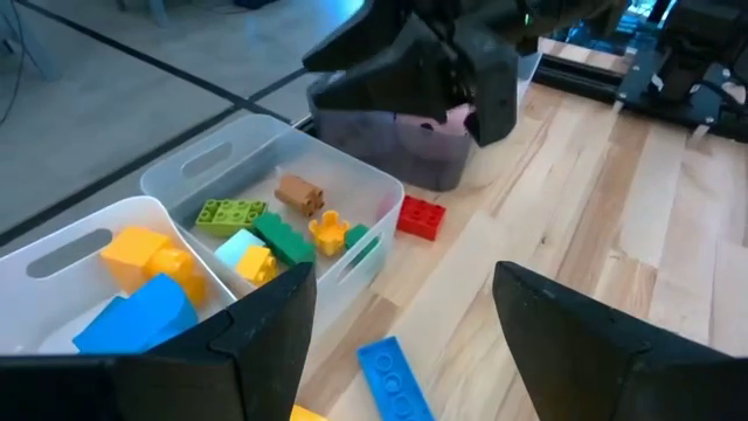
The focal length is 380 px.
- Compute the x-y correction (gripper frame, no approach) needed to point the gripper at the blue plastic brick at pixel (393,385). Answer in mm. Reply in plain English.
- The alignment correction needed for the blue plastic brick at pixel (393,385) in the tool frame is 2 mm right and 155 mm down.
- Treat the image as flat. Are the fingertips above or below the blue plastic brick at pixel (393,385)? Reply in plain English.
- In the image, the fingertips are above the blue plastic brick at pixel (393,385).
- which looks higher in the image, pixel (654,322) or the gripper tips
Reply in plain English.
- In the image, the gripper tips appear higher than pixel (654,322).
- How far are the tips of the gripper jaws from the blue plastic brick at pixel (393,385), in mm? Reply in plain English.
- The separation between the fingertips and the blue plastic brick at pixel (393,385) measures 196 mm.
